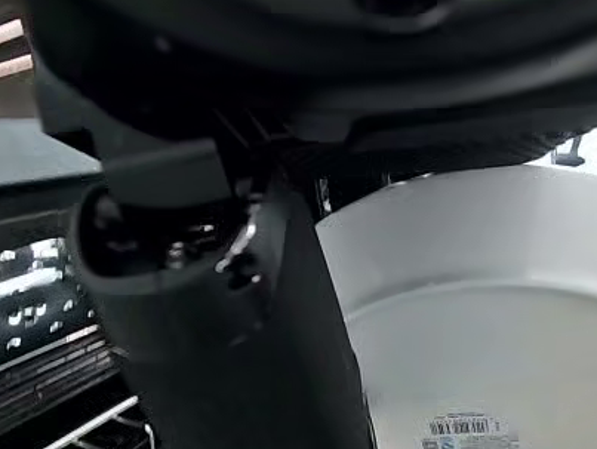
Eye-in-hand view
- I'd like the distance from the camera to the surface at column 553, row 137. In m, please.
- 0.062 metres
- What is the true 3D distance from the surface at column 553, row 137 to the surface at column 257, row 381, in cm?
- 5.5 centimetres
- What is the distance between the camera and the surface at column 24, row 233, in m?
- 0.200 metres
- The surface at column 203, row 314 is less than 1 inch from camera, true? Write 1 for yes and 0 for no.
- 0
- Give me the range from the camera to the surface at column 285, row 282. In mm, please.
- 60 millimetres
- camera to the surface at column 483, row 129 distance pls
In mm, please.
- 57 millimetres
